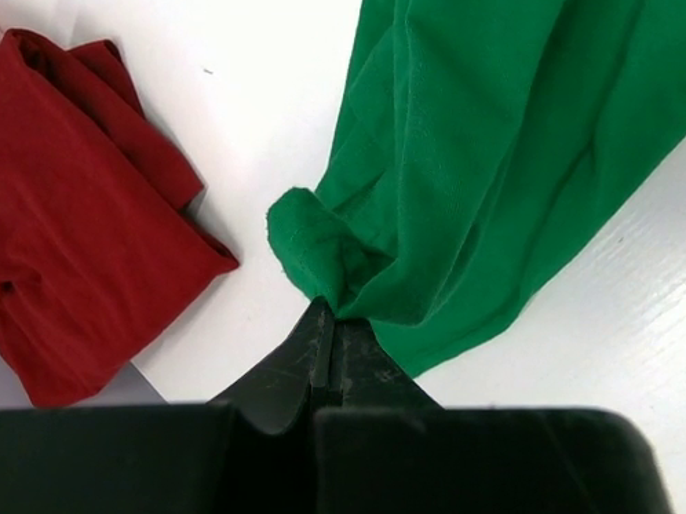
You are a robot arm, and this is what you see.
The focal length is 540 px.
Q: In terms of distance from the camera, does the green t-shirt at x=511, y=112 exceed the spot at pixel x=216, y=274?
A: No.
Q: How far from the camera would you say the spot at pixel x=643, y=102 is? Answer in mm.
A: ~185 mm.
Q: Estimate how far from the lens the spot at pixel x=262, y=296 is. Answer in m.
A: ~0.345 m.
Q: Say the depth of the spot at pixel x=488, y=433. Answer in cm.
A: ~3.3 cm.
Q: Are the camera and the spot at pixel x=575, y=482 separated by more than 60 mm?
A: No.
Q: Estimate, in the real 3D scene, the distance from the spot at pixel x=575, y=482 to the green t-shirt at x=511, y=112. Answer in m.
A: ~0.164 m.
